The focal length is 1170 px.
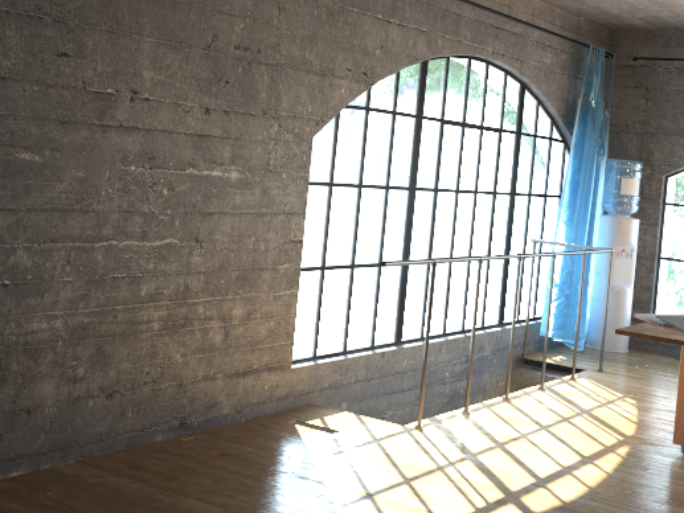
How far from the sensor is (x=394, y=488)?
15.8 ft

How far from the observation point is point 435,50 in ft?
22.6

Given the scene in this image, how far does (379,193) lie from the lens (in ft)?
115

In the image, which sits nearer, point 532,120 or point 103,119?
point 103,119

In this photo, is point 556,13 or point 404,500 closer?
point 404,500

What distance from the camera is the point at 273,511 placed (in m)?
4.33

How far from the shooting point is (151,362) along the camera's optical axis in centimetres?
498

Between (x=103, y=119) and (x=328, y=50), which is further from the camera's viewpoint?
(x=328, y=50)

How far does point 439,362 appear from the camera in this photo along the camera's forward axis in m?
7.46

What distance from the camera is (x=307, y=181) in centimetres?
586

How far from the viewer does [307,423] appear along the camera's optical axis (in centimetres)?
575

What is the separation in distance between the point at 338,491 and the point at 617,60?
5849 millimetres

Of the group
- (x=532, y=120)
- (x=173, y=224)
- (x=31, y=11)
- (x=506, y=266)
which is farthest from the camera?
(x=532, y=120)

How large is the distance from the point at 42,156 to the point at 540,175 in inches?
1081

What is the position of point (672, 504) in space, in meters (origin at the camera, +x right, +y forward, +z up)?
(1.35, 5.08, -1.01)

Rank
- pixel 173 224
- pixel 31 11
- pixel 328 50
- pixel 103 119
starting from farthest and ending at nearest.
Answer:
pixel 328 50, pixel 173 224, pixel 103 119, pixel 31 11

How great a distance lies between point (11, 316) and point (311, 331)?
54.2 feet

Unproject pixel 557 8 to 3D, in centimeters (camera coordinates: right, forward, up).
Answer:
(156, 848, 180)

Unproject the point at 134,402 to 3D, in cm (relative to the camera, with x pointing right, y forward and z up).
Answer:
(-87, 491, -61)

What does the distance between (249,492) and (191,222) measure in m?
1.22

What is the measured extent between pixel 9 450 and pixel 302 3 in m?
2.56

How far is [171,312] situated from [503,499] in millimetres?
1558

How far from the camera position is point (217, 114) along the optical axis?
5139mm
